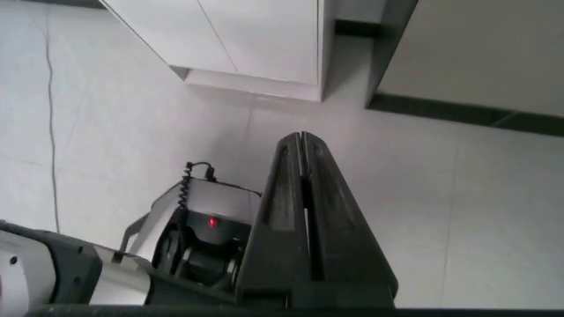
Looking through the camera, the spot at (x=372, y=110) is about 110.8 centimeters away.
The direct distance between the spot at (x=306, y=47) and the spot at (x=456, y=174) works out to 73.4 centimeters.
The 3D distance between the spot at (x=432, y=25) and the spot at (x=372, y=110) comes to 45.1 centimeters.
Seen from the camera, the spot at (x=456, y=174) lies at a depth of 106.8 centimeters.
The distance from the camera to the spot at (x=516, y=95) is 91.3 centimeters.
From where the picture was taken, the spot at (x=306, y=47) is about 84.7 centimeters away.
